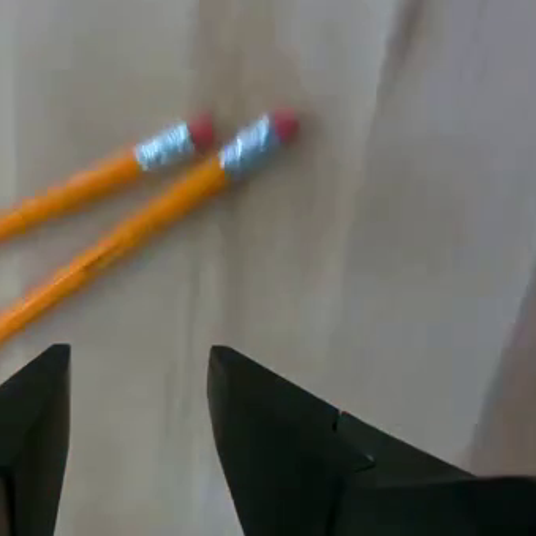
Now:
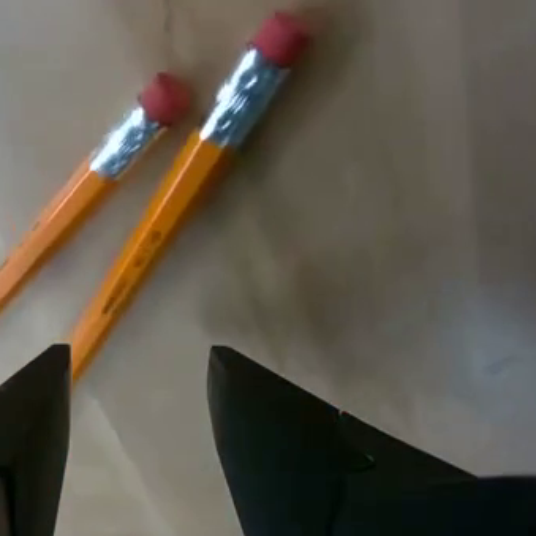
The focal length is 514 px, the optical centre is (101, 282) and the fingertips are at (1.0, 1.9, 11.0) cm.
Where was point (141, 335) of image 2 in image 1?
[88, 305]
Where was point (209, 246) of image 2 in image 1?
[177, 244]
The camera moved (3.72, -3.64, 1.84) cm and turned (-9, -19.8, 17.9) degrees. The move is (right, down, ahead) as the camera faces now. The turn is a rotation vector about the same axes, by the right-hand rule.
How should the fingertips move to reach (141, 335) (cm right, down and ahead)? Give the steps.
In image 1: (88, 305)
Lens distortion: small
With the camera's turn undone = (88, 305) rotated by (9, 19.8, -17.9) degrees = (264, 198)
Parallax in y = 198 − 335 = -137 px
Pixels from centre = 198 − 282 = -84 px
Depth = (focal length × move down − pixels from centre × move ahead) ÷ parallax = (514 × (-3.64) − (-84) × 1.84) ÷ (-137) = (-1870.96 − (-154.56)) ÷ (-137) = -1716.4 ÷ (-137) = 12.5 cm
Right of the camera = (x − centre x) × depth ÷ focal length = (141 − 101) × 12.5 ÷ 514 = 1.0 cm
Down from the camera = (y − centre y) × depth ÷ focal length = (335 − 282) × 12.5 ÷ 514 = 1.3 cm
Offset = (right, down, depth) − fingertips = (1.0, 1.3, 12.5) − (1.0, 1.9, 11.0) = (0.0, -0.6, 1.5) cm
If I closed now, would that point be between the fingertips? no
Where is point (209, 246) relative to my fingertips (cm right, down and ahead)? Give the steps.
In image 1: (177, 244)
Lens distortion: small
With the camera's turn undone = (177, 244) rotated by (9, 19.8, -17.9) degrees = (347, 97)
Parallax in y = 97 − 246 = -149 px
Pixels from centre = 97 − 282 = -185 px
Depth = (focal length × move down − pixels from centre × move ahead) ÷ parallax = (514 × (-3.64) − (-185) × 1.84) ÷ (-149) = (-1870.96 − (-340.4)) ÷ (-149) = -1530.56 ÷ (-149) = 10.3 cm
Right of the camera = (x − centre x) × depth ÷ focal length = (209 − 101) × 10.3 ÷ 514 = 2.2 cm
Down from the camera = (y − centre y) × depth ÷ focal length = (246 − 282) × 10.3 ÷ 514 = -0.7 cm
Offset = (right, down, depth) − fingertips = (2.2, -0.7, 10.3) − (1.0, 1.9, 11.0) = (1.2, -2.6, -0.7) cm
If I closed now, would that point be between the fingertips? no
